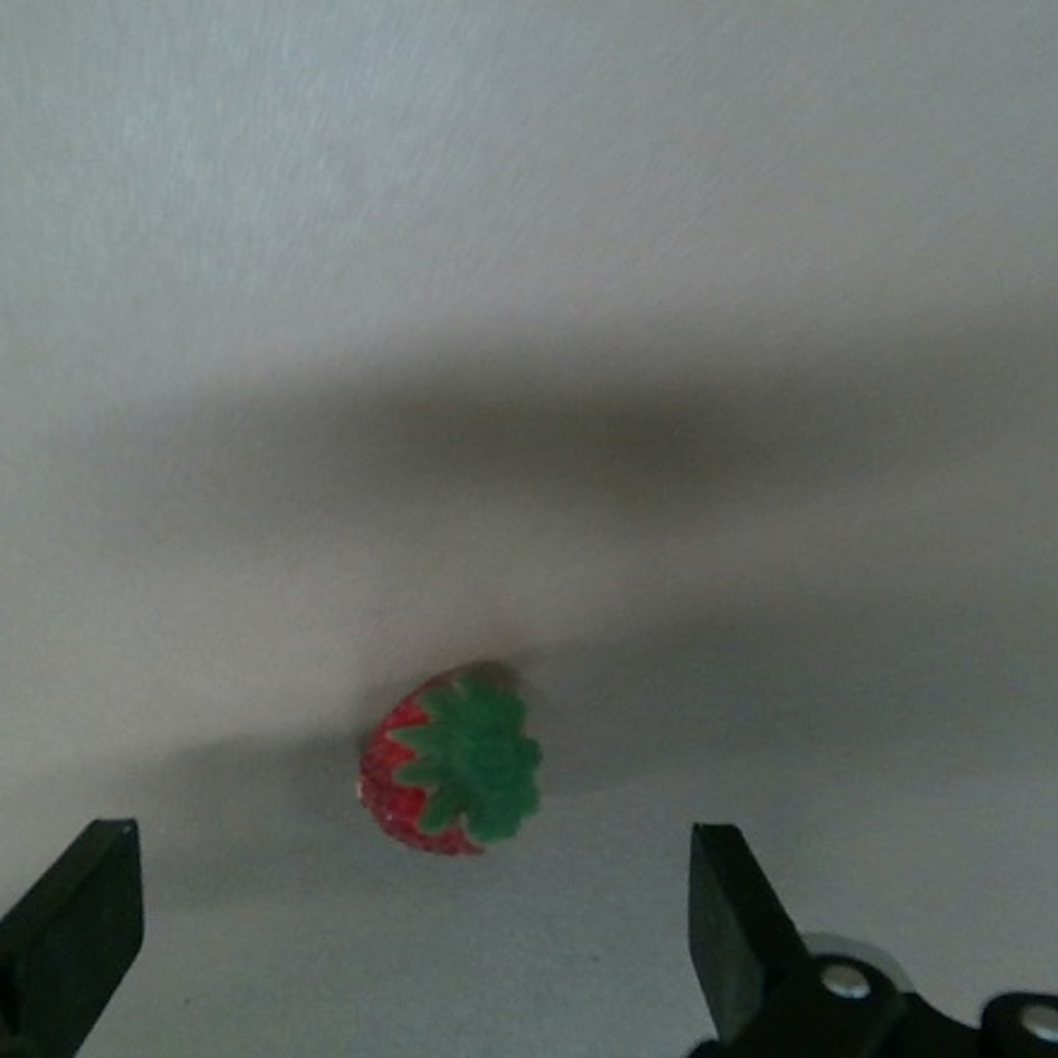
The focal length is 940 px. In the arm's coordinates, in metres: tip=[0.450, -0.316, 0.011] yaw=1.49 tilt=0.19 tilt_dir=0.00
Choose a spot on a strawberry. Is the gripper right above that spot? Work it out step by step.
Strawberry: at (450, 763)
Going straight down, the gripper lands at: (419, 821)
Offset right in the image ≈ 0.006 m
Offset up in the image ≈ 0.011 m
Image right, in the arm's axes = (cos(yaw), sin(yaw)) = (cos(1.49), sin(1.49)) = (0.081, 0.997)
Image up, in the arm's axes = (-sin(yaw), cos(yaw)) = (-0.997, 0.081)
Move = offset right · image right + offset up · image up = 0.006 · (0.081, 0.997) + 0.011 · (-0.997, 0.081) = (-0.010, 0.007) m
Target = tip + move = (0.450, -0.316) + (-0.010, 0.007) = (0.440, -0.309) m
Length of the move = √((-0.010)² + 0.007²) = 0.012 m
Lined up (within 0.02 m)? 0.012 < 0.02, so yes
